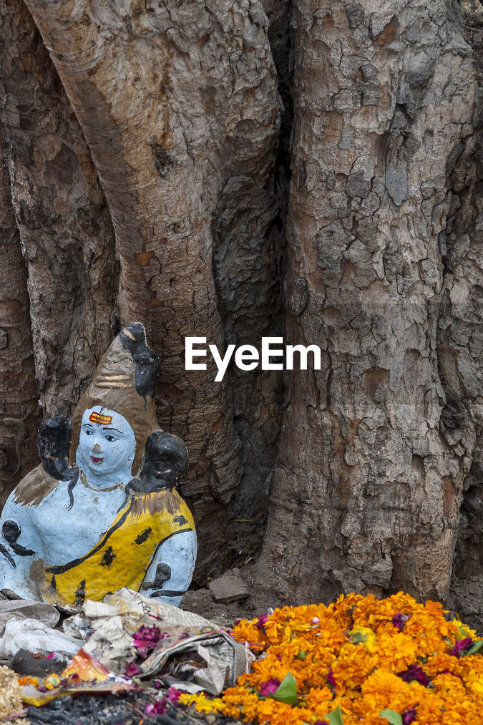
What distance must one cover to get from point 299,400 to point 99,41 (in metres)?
1.61

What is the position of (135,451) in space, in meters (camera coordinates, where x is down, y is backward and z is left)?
(0.34, -3.45, 0.40)

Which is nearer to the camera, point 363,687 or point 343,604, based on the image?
point 363,687

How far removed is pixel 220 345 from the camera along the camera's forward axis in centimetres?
384

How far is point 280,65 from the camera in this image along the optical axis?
12.2ft

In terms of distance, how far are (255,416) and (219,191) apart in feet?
3.52

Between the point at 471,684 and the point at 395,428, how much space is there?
3.51 feet

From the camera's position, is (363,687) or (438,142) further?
(438,142)

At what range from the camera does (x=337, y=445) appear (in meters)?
3.66

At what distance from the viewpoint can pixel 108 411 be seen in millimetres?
3372

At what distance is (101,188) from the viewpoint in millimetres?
3785

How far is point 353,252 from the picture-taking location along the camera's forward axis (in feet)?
11.5

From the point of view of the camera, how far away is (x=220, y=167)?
360 centimetres

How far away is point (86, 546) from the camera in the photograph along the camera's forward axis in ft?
11.2

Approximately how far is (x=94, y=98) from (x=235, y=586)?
2056 mm

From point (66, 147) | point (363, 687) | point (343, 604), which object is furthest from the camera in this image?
point (66, 147)

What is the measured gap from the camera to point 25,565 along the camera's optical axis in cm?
350

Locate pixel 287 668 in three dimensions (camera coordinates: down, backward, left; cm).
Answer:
(95, -284, -14)

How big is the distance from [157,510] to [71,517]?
0.32 meters

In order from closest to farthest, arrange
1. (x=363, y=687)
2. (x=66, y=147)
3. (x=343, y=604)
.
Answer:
1. (x=363, y=687)
2. (x=343, y=604)
3. (x=66, y=147)

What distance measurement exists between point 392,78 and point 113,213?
117 cm

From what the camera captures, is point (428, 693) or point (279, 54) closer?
point (428, 693)

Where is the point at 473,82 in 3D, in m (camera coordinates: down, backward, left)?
(-1.08, -3.51, -0.89)
